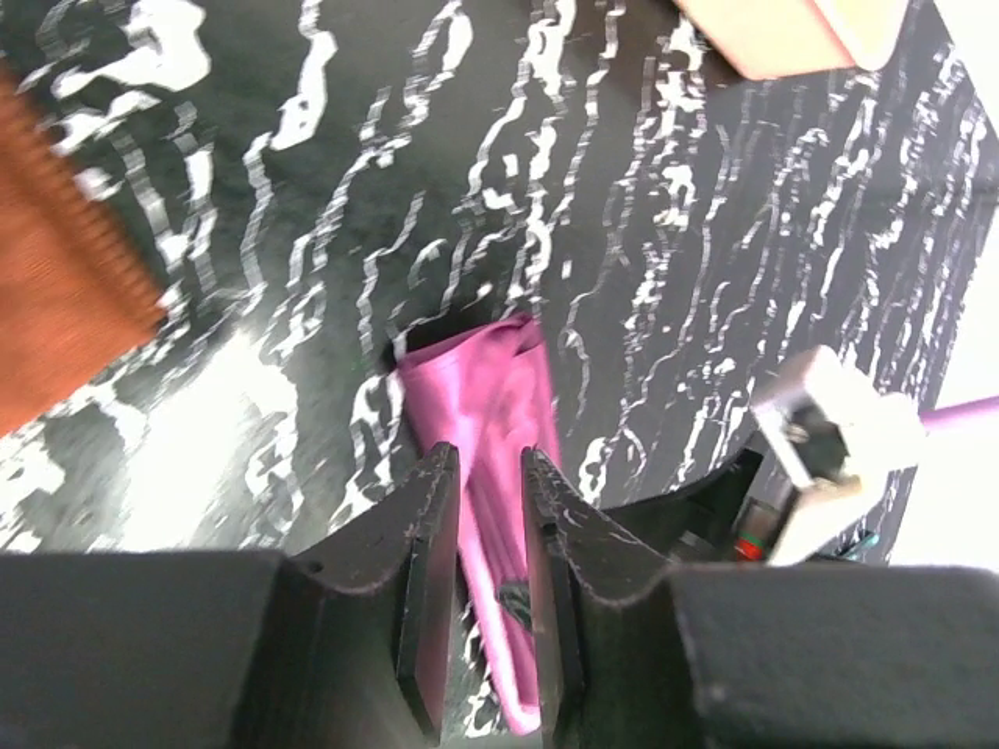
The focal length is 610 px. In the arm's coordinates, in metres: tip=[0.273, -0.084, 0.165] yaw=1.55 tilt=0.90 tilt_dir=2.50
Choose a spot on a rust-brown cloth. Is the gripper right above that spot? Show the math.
Rust-brown cloth: at (78, 292)
Where the gripper would land: (290, 370)
Offset right in the picture ≈ -0.078 m
Offset up in the picture ≈ 0.036 m
Picture right, in the arm's axes = (cos(yaw), sin(yaw)) = (cos(1.55), sin(1.55)) = (0.021, 1.000)
Picture up, in the arm's axes = (-sin(yaw), cos(yaw)) = (-1.000, 0.021)
Move = offset right × picture right + offset up × picture up = -0.078 × (0.021, 1.000) + 0.036 × (-1.000, 0.021) = (-0.038, -0.077) m
New position = tip + move = (0.273, -0.084) + (-0.038, -0.077) = (0.235, -0.161) m
Distance to move = √((-0.038)² + (-0.077)²) = 0.086 m
Lined up (within 0.02 m)? 0.086 ≥ 0.02, so no
